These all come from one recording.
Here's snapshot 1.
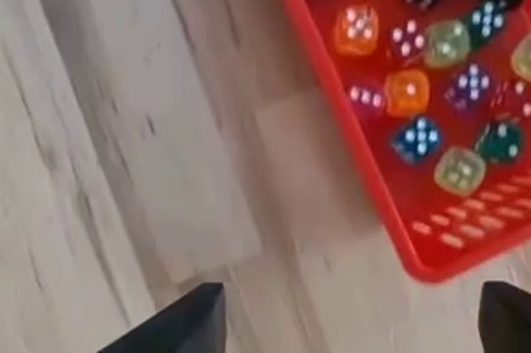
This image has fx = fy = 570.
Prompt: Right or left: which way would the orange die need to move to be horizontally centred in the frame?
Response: left

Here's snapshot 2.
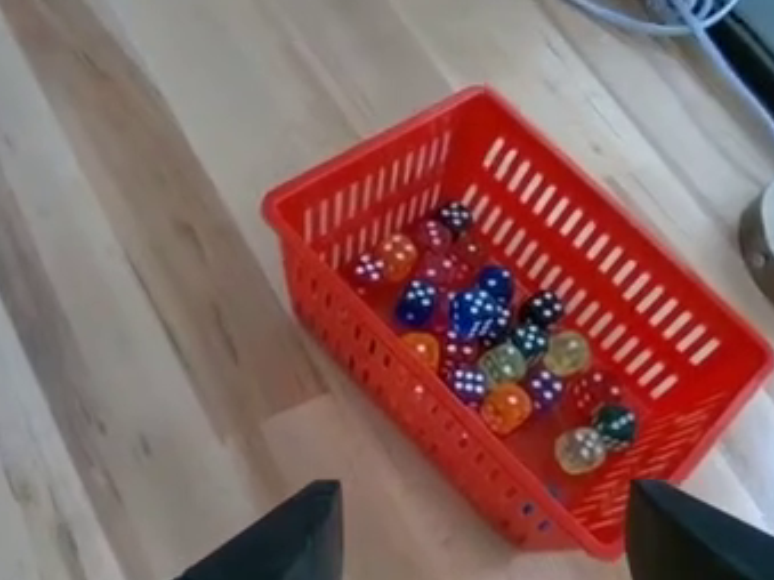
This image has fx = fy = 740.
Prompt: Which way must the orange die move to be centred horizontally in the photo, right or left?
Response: left

